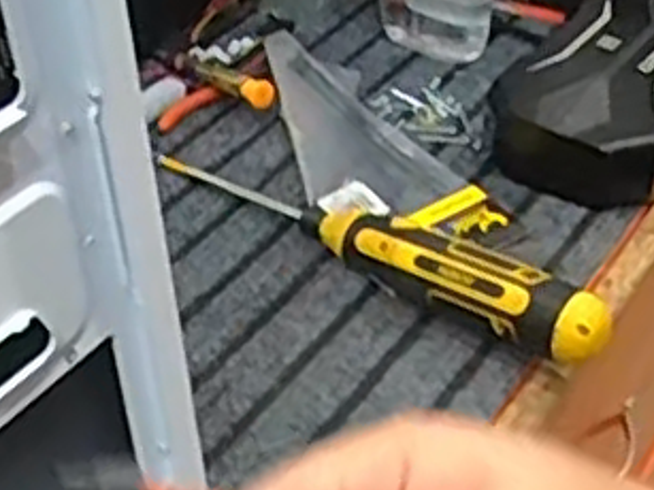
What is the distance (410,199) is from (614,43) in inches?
6.26

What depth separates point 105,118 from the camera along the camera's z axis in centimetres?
38.3

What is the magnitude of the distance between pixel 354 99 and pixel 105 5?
0.43 meters

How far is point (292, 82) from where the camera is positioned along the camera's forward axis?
0.77 m

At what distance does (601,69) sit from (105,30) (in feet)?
1.37

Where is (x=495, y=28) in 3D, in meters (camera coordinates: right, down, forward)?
(0.116, -0.150, 0.837)

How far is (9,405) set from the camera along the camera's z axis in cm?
39.6

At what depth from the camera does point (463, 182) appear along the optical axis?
0.71 m

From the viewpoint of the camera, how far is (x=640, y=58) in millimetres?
711

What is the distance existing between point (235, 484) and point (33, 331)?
0.571 feet

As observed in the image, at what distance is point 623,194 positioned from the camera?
2.241 feet

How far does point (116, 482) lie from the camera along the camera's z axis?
29.7 cm

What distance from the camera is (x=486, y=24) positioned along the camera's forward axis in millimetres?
827

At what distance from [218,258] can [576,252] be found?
0.638 feet

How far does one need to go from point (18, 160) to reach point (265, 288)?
11.28 inches

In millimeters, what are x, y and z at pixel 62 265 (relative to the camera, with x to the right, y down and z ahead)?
(-88, 7, 400)

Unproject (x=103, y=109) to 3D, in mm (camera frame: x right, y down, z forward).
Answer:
(-72, -43, 382)

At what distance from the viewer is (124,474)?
29.8 cm

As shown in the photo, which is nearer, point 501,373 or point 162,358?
point 162,358
